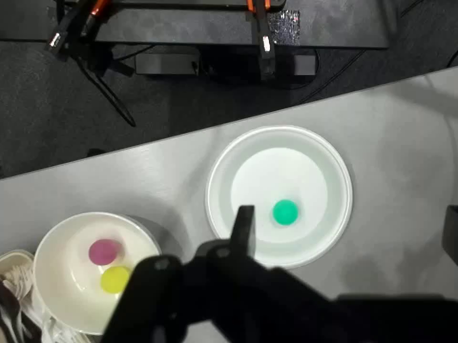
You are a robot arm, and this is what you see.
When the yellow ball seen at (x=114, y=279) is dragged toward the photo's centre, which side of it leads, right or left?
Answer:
right
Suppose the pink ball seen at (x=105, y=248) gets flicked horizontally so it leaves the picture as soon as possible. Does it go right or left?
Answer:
left
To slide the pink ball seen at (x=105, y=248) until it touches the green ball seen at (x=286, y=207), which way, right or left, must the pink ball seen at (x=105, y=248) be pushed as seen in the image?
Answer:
right
